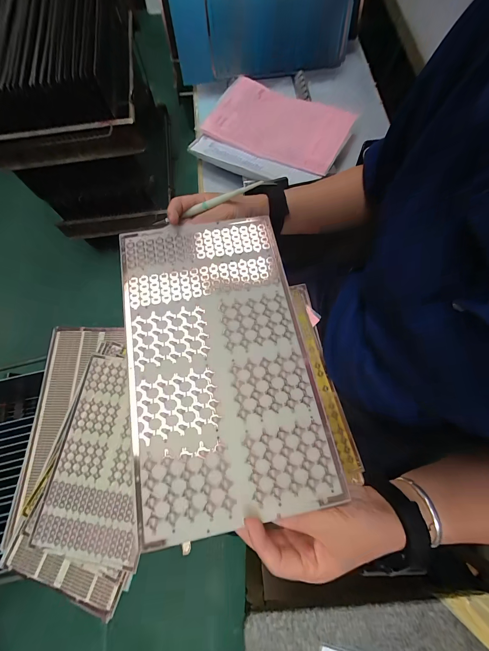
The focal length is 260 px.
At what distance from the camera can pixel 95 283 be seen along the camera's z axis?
4.821 ft

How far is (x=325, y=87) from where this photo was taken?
2.297ft

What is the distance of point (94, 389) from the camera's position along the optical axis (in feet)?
1.608

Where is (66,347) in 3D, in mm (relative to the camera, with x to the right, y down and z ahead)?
(-354, 44, 517)

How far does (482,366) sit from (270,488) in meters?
0.203

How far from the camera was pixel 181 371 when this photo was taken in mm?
264

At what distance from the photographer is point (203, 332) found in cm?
27.9

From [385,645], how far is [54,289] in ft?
5.712

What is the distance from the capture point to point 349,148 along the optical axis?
0.590m

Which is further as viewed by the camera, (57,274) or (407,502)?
(57,274)

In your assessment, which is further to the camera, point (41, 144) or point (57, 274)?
point (57, 274)

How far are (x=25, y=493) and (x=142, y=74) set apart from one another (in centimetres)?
117.6

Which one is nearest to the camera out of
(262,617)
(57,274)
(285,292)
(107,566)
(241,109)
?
(285,292)

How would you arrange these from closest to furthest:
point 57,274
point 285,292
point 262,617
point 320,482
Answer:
point 320,482
point 285,292
point 262,617
point 57,274

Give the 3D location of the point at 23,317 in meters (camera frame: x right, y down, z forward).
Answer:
(-1.233, -0.044, 1.458)

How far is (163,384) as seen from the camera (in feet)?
0.851

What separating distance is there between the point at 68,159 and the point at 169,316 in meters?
0.689

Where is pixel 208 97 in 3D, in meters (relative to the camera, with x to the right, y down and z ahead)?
(-0.091, -0.581, 0.665)

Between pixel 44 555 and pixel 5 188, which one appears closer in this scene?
pixel 44 555

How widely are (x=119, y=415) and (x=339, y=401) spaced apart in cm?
39.2

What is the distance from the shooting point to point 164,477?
0.233 metres

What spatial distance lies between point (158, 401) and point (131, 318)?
95 millimetres

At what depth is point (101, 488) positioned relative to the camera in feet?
1.452
